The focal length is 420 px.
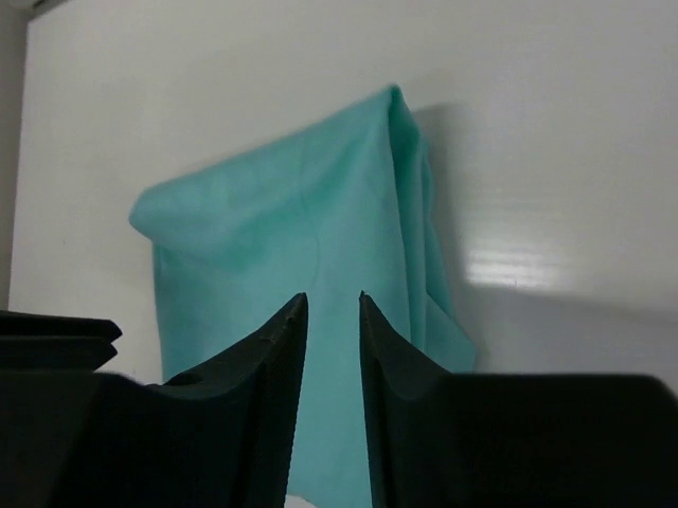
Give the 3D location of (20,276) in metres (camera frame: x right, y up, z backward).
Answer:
(-0.423, -0.033, -0.530)

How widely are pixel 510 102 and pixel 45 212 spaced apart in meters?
0.536

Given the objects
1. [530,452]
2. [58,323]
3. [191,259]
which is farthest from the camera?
[191,259]

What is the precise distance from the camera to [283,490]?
0.105 m

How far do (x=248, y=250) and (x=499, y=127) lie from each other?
0.160 metres

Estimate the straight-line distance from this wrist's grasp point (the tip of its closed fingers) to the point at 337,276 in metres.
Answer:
0.077

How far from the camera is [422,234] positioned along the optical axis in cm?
21.0

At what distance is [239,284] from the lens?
0.891 ft

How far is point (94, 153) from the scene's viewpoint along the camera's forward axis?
43.1 cm

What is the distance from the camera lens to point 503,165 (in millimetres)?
200

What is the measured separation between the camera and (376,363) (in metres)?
0.087

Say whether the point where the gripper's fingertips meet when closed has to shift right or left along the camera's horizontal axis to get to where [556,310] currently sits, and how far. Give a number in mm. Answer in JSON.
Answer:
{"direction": "right", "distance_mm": 99}

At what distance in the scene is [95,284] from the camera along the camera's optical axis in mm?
419

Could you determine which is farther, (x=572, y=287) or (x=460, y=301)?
(x=460, y=301)

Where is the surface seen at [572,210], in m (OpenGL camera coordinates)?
(0.099, 0.018, -0.182)

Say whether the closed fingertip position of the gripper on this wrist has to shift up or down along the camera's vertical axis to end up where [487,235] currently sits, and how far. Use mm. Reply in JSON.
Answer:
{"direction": "up", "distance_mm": 27}

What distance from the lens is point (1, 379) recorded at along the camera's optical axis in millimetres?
34

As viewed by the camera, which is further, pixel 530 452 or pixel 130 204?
pixel 130 204

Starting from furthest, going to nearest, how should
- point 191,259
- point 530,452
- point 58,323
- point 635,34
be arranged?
point 191,259, point 58,323, point 635,34, point 530,452

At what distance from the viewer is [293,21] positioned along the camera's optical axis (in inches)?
11.04

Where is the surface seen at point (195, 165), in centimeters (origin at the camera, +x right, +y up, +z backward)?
(-12.4, 6.9, -33.4)

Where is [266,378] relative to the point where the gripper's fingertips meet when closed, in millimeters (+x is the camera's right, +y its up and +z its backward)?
(-11, -6, 66)

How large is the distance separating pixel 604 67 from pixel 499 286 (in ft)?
0.348

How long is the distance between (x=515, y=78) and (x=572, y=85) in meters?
0.026

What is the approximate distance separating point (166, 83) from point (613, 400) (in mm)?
408

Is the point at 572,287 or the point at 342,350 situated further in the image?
the point at 342,350

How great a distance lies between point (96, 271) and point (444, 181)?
371 millimetres
